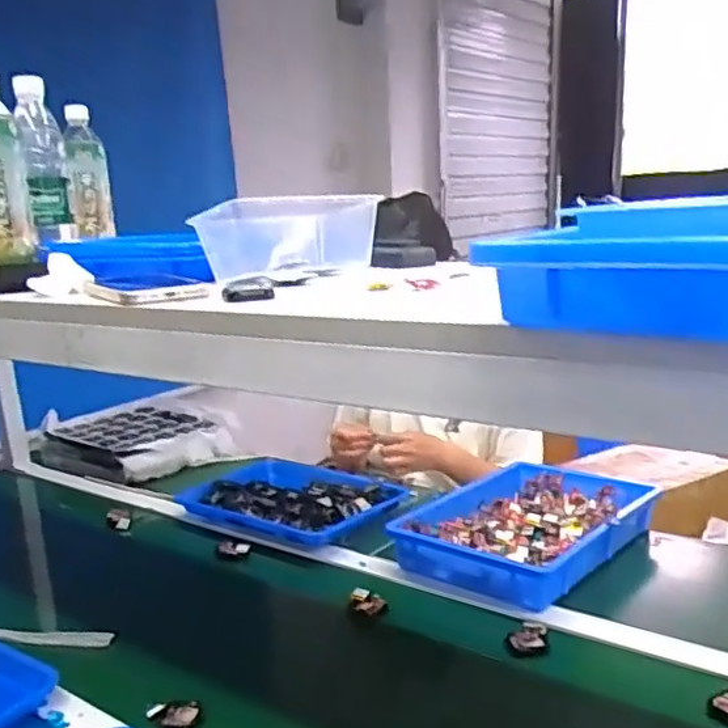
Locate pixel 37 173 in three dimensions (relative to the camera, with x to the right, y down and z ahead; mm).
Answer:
(-356, -206, 858)

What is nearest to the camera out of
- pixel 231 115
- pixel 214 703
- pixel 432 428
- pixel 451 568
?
pixel 214 703

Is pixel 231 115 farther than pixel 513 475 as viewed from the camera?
Yes

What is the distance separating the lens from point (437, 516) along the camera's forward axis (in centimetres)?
115.5

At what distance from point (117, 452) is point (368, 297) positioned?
95.1 cm

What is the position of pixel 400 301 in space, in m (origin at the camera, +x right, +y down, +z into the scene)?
(0.027, -0.045, 0.584)

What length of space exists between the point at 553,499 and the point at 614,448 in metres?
1.640

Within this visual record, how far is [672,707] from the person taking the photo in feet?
2.358

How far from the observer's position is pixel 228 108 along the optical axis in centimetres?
245.8

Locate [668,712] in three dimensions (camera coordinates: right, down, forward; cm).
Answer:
(28.9, 33.1, 71.6)

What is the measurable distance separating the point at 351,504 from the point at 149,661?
37.9 centimetres

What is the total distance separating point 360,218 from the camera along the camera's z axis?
72.4 cm

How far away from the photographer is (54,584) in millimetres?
1588

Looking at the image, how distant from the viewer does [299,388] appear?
1.972 feet

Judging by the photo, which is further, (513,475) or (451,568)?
(513,475)

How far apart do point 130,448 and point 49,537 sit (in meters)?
0.323

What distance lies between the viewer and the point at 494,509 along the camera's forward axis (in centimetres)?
108.0

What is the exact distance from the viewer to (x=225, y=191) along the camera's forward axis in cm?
254.0

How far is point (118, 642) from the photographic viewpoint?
0.888 meters

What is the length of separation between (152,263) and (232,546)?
1.661 ft

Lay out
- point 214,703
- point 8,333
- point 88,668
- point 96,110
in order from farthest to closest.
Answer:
1. point 96,110
2. point 8,333
3. point 88,668
4. point 214,703

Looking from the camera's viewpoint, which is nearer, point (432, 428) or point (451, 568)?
point (451, 568)

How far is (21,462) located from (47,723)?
2.664 ft
